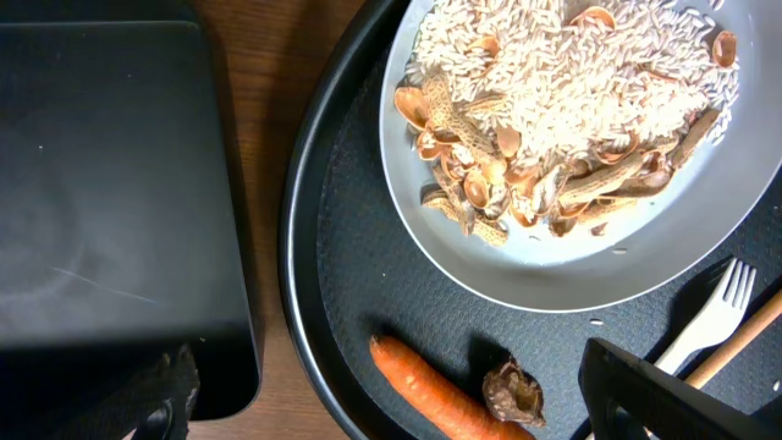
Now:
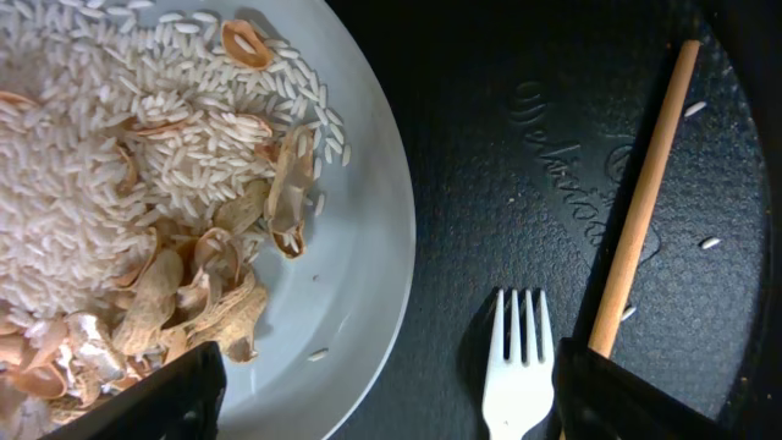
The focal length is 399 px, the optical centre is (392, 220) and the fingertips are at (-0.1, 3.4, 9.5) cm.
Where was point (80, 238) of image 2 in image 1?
[592, 121]
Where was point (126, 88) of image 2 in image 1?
[653, 43]
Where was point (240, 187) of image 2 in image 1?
[670, 132]
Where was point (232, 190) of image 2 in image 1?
[667, 131]
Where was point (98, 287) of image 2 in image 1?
[573, 153]
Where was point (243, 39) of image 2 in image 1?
[721, 45]
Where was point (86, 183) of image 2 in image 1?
[622, 91]
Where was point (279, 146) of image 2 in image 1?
[699, 118]
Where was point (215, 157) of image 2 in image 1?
[671, 108]
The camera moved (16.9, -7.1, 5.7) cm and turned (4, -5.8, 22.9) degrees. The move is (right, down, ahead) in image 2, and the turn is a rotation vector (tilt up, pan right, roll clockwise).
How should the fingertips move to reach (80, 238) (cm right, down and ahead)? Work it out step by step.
Match in image 1: (592, 121)
Lens distortion: small
With the camera's turn undone = (592, 121) rotated by (-4, 5.8, -22.9) degrees = (587, 65)
Shift in x = 587 - 80 = 507 px
Pixels from centre = 587 - 392 = 195 px
Depth = (focal length * move right - pixels from centre * move ahead) / shift = (399 * 16.9 - 195 * 5.7) / 507 = (6743.1 - 1111.5) / 507 = 5631.6 / 507 = 11.1 cm
Right of the camera = (x - centre x) * depth / focal length = (80 - 392) * 11.1 / 399 = -8.7 cm
Down from the camera = (y - centre y) * depth / focal length = (238 - 220) * 11.1 / 399 = 0.5 cm
From the fingertips = (right, down, depth) - fingertips = (-8.7, 0.5, 11.1) - (-0.1, 3.4, 9.5) = (-8.6, -2.9, 1.6) cm
Between the fingers? no
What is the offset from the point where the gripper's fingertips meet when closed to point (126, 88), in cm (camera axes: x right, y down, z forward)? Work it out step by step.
Match in image 1: (653, 43)
Lens distortion: small
With the camera's turn undone = (653, 43) rotated by (-4, 5.8, -22.9) degrees = (613, -32)
Shift in x = 613 - 126 = 487 px
Pixels from centre = 613 - 392 = 221 px
Depth = (focal length * move right - pixels from centre * move ahead) / shift = (399 * 16.9 - 221 * 5.7) / 487 = (6743.1 - 1259.7) / 487 = 5483.4 / 487 = 11.3 cm
Right of the camera = (x - centre x) * depth / focal length = (126 - 392) * 11.3 / 399 = -7.5 cm
Down from the camera = (y - centre y) * depth / focal length = (88 - 220) * 11.3 / 399 = -3.7 cm
From the fingertips = (right, down, depth) - fingertips = (-7.5, -3.7, 11.3) - (-0.1, 3.4, 9.5) = (-7.4, -7.1, 1.8) cm
Between the fingers? no
